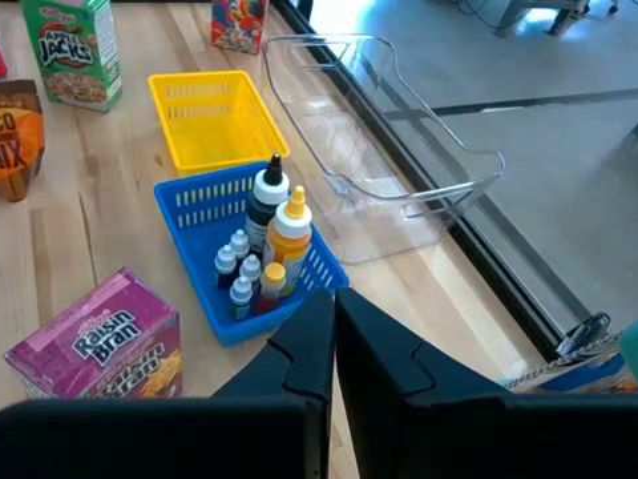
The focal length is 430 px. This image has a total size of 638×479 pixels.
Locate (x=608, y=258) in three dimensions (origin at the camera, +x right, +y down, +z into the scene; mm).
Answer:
(1175, 78, 1802)

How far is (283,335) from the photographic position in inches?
3.06

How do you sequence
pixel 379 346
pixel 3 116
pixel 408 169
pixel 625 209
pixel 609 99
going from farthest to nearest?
pixel 609 99 > pixel 625 209 > pixel 408 169 > pixel 3 116 > pixel 379 346

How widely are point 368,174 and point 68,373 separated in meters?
0.395

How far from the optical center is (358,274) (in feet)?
1.389

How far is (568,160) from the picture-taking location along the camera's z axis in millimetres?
2203

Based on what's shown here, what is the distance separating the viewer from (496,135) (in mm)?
2217

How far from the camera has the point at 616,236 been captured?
1907mm

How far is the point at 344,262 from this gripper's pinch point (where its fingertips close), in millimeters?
320

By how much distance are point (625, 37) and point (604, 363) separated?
421.3cm

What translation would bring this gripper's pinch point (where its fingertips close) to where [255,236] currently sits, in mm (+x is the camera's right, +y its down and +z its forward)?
(-58, -21, 251)

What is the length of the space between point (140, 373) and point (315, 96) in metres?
0.469

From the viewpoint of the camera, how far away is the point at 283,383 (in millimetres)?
62

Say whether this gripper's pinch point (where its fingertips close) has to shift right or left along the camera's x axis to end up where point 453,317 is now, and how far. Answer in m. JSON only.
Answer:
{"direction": "right", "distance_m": 0.122}

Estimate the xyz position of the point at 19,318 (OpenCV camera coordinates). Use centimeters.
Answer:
(-23.1, 6.1, 32.1)

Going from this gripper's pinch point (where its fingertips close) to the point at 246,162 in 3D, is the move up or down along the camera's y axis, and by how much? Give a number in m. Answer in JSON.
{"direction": "up", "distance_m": 0.091}

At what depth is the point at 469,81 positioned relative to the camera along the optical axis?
250.2 cm

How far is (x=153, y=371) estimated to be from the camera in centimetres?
24.4

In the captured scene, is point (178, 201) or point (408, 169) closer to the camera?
point (178, 201)

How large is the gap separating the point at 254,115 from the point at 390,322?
17.07 inches

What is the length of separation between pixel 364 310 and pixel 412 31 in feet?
10.004

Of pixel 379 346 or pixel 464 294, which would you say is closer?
pixel 379 346

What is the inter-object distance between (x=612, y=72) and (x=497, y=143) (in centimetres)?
152.3

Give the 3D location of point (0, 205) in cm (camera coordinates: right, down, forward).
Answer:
(-29.1, -3.1, 38.0)

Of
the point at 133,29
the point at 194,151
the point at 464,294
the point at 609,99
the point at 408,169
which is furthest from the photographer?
the point at 609,99

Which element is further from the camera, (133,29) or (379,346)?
(133,29)

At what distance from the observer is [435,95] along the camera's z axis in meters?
2.336
